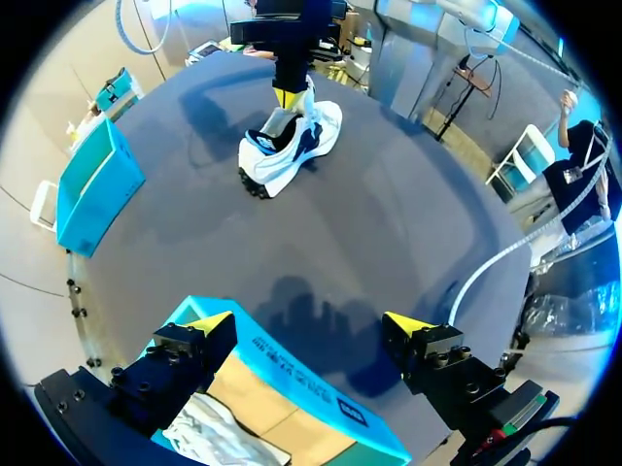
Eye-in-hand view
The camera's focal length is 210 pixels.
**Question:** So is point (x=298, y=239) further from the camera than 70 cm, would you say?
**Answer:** no

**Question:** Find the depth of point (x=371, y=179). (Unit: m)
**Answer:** 0.41

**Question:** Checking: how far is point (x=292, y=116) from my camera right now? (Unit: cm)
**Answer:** 35

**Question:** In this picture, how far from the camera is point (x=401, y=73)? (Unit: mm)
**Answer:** 561

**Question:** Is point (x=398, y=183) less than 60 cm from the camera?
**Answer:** yes

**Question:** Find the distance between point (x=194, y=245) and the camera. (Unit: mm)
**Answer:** 356

